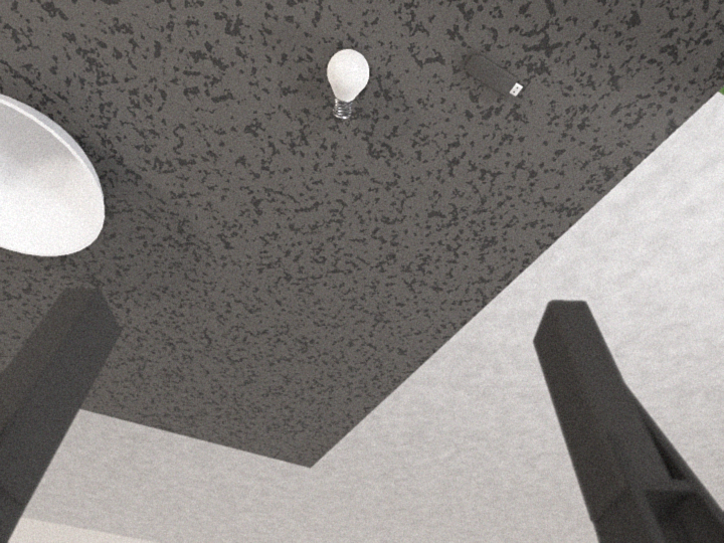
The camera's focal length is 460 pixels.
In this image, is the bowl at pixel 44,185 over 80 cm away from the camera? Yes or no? no
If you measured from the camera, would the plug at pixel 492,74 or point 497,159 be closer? The plug at pixel 492,74 is nearer.
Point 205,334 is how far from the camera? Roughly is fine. It's roughly 56 cm from the lens.
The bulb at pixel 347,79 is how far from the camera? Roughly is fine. 32 cm.
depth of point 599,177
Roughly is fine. Close to 39 cm.
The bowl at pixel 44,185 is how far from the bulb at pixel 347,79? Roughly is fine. The distance is about 30 cm.
